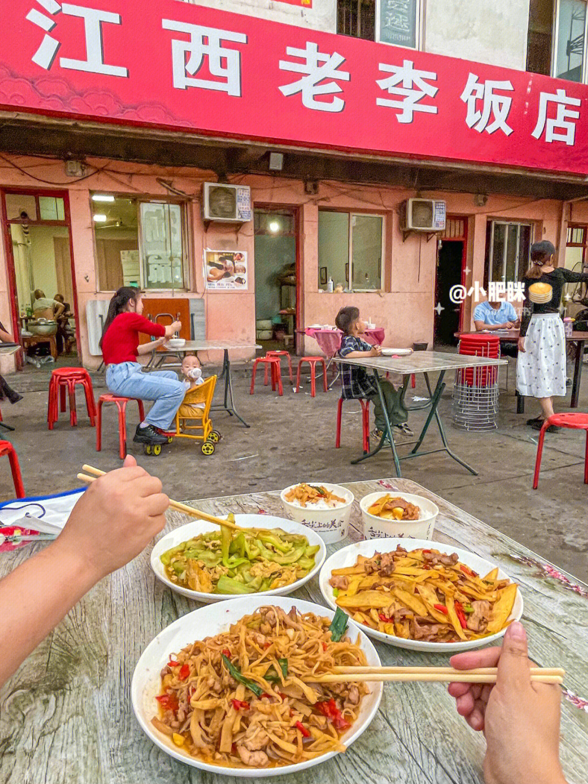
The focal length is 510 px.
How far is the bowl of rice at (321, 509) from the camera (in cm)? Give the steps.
Edge pixels: (280, 498), (354, 498)
Physical size ≈ 22.4 cm
Apparent size = 354 - 280 = 74 px
Distance = focal length * physical size / apparent size = 510 * 22.4 / 74 = 154.4 cm
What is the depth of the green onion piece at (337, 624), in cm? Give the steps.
Edge pixels: (344, 612), (331, 641)
Physical size ≈ 6.2 cm
Apparent size = sqrt((344 - 331)^2 + (641 - 612)^2) = 32 px
Distance = focal length * physical size / apparent size = 510 * 6.2 / 32 = 98.8 cm
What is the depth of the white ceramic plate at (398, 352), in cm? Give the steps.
Edge pixels: (380, 351), (412, 352)
Physical size ≈ 29.9 cm
Apparent size = sqrt((412 - 380)^2 + (352 - 351)^2) = 32 px
Distance = focal length * physical size / apparent size = 510 * 29.9 / 32 = 476.5 cm
